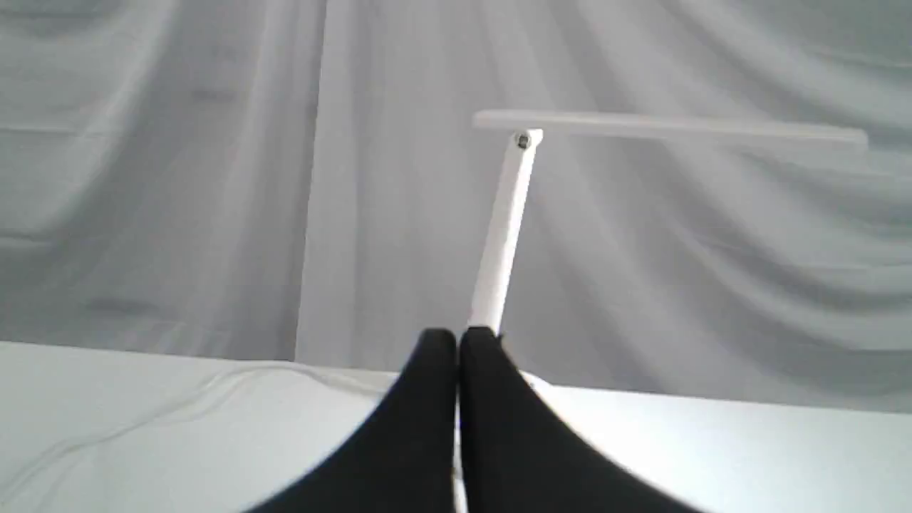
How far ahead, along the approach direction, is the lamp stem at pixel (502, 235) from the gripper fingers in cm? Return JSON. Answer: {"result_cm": 42.2}
